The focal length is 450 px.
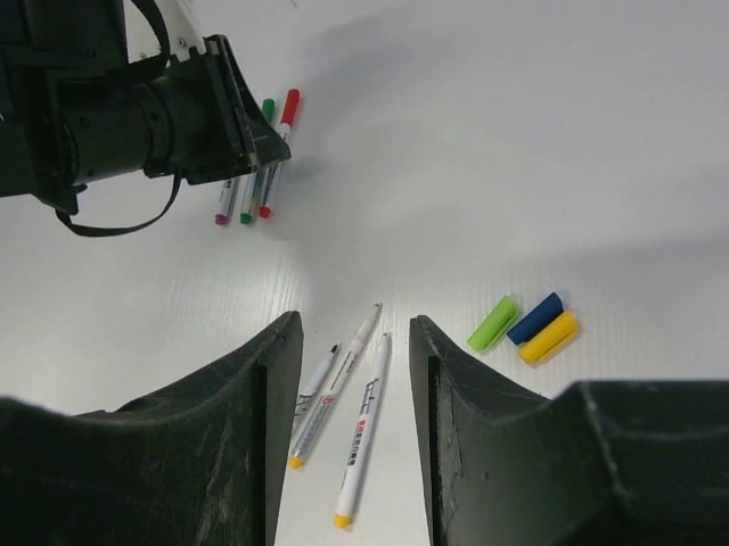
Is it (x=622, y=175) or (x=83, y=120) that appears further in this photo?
(x=622, y=175)

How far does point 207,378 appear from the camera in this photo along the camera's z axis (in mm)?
92

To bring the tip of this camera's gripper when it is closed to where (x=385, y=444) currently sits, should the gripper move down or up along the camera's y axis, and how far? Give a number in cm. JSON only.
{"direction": "down", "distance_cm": 10.1}

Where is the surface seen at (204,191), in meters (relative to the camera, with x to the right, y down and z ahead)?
(-0.171, -0.080, 0.454)

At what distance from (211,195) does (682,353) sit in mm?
412

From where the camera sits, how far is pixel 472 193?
34.9 centimetres

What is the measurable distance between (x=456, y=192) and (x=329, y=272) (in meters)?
0.12

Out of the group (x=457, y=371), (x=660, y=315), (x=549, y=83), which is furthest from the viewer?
(x=549, y=83)

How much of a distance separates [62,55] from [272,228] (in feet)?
0.69

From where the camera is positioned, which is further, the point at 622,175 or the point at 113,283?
the point at 113,283

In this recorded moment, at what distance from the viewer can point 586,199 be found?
12.46 inches

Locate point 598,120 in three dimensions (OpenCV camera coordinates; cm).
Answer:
(17.0, -11.3, 33.6)

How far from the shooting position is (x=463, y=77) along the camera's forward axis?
39.4 centimetres

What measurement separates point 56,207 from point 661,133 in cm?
38.8

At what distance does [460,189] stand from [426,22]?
0.20m

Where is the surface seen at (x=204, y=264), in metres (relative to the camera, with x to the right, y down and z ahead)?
(-0.157, -0.005, 0.417)

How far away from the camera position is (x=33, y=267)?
1.658ft

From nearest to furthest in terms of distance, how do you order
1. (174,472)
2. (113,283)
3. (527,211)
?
(174,472) → (527,211) → (113,283)

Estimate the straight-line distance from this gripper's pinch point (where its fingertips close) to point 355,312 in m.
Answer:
0.20

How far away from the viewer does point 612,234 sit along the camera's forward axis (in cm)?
30.1

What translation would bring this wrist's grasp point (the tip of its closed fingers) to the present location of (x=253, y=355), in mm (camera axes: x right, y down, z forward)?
(-25, 4, -43)

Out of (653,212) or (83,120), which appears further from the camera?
(653,212)

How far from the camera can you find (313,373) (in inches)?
13.30

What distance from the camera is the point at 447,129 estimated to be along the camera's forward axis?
38.0 centimetres

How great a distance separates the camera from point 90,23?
219mm

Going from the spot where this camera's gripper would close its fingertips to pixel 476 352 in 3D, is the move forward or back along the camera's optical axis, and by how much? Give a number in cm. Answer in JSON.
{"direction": "forward", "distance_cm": 15.5}

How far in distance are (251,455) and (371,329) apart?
238mm
